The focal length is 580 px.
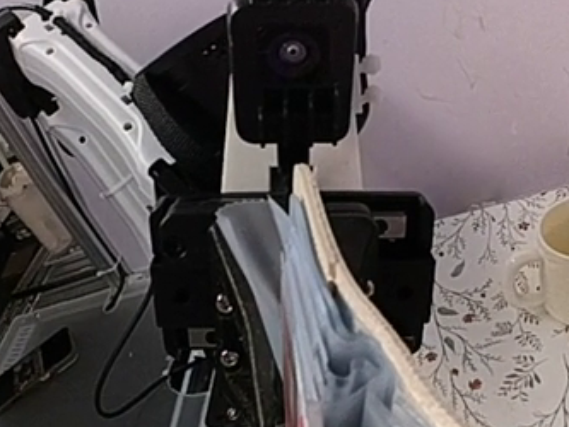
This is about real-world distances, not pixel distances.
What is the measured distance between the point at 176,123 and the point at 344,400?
200 mm

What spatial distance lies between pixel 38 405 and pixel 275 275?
678 mm

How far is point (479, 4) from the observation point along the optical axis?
23.52 inches

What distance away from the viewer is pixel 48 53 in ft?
1.26

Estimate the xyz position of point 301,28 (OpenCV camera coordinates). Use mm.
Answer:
(5, -51, 157)

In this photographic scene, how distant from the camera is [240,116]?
0.18 m

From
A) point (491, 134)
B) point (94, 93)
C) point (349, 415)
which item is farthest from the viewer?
point (491, 134)

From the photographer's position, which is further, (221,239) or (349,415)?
(221,239)

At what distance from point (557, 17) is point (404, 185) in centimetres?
28.7

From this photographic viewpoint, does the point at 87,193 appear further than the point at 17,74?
Yes

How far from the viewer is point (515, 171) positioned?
70.9 centimetres

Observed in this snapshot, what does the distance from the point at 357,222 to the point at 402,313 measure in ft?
0.18

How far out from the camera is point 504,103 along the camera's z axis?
0.66 meters

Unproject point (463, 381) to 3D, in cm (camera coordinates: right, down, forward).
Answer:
(16.0, 14.8, 48.6)

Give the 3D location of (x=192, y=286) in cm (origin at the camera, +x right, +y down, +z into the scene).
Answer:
(-3.2, 2.5, 19.7)

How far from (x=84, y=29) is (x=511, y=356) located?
0.45m

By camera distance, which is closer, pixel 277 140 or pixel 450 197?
pixel 277 140

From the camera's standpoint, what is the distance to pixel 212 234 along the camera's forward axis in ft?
0.60

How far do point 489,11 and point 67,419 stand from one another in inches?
27.37

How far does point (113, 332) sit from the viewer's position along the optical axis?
2.514 feet

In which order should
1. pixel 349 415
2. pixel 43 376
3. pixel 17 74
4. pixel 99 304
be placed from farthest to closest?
pixel 99 304 > pixel 43 376 > pixel 17 74 > pixel 349 415

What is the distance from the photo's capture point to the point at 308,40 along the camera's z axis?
159mm

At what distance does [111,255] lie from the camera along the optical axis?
84.0 centimetres
